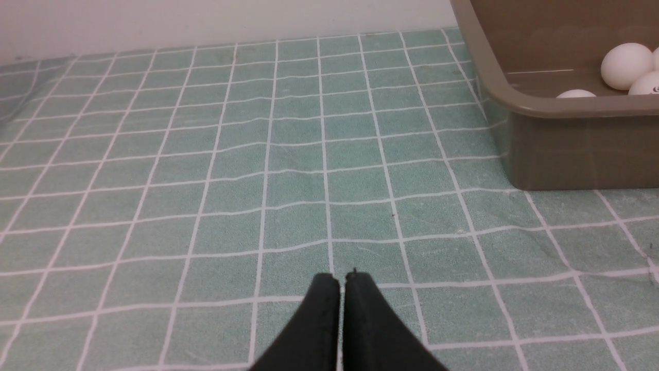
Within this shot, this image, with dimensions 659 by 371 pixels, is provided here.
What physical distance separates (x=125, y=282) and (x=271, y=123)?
0.604 ft

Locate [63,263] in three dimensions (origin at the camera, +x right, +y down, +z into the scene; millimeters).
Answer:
(-175, 47, 306)

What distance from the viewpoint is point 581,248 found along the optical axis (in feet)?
0.96

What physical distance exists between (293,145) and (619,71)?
0.941 feet

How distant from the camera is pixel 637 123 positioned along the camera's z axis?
271mm

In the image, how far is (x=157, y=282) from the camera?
0.951 feet

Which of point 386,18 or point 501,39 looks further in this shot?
point 386,18

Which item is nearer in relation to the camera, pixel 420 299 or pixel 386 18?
pixel 420 299

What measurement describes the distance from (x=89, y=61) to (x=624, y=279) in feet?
1.79

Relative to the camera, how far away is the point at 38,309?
279 millimetres

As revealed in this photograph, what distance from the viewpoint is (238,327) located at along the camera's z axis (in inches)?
10.39

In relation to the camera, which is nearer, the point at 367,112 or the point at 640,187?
the point at 640,187

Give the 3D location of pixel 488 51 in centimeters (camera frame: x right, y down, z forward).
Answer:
(10.0, -8.9, 29.7)

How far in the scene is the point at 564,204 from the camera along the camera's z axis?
32.2 cm

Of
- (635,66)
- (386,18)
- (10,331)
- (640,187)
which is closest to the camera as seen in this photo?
(10,331)

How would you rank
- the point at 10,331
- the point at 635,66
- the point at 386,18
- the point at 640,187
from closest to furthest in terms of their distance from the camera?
the point at 10,331 → the point at 640,187 → the point at 635,66 → the point at 386,18

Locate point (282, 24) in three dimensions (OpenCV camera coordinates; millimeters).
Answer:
(-56, -191, 533)

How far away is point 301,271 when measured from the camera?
0.956 feet

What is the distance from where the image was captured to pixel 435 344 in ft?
0.82

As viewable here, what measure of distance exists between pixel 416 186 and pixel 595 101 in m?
0.13

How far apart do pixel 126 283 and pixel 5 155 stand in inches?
8.07

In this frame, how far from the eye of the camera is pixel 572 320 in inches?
10.11

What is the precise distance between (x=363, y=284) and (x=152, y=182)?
0.969 feet
